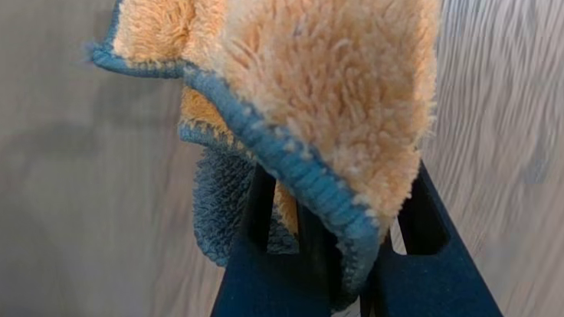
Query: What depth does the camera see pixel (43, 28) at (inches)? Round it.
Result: 10 inches
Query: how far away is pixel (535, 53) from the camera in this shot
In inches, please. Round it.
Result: 10 inches
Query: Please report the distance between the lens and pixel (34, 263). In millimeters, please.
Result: 326 millimeters
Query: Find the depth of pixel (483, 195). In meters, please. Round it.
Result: 0.31 meters
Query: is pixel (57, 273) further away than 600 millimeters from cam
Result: no
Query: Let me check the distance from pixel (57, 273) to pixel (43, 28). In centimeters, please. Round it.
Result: 16 centimeters
